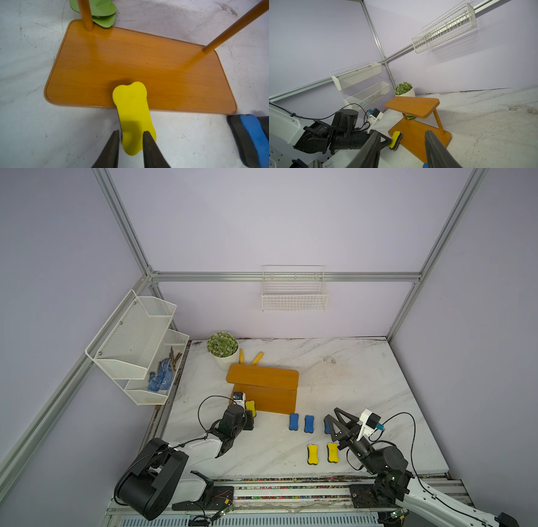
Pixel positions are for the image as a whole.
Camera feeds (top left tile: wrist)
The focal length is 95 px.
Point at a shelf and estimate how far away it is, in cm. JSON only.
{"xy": [131, 65], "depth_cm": 15.1}
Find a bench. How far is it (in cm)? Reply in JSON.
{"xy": [84, 72], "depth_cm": 12.9}
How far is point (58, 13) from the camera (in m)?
0.17
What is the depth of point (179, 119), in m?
0.15
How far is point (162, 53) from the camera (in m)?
0.18
